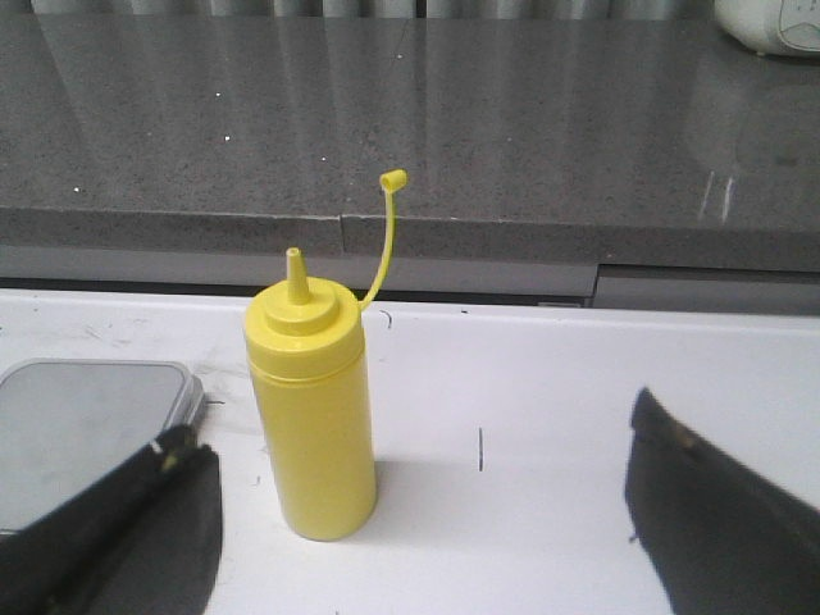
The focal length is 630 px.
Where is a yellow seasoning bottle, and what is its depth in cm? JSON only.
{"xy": [303, 320], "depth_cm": 30.4}
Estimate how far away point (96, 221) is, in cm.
55.2
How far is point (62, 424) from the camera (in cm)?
42.2
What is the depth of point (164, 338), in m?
0.553
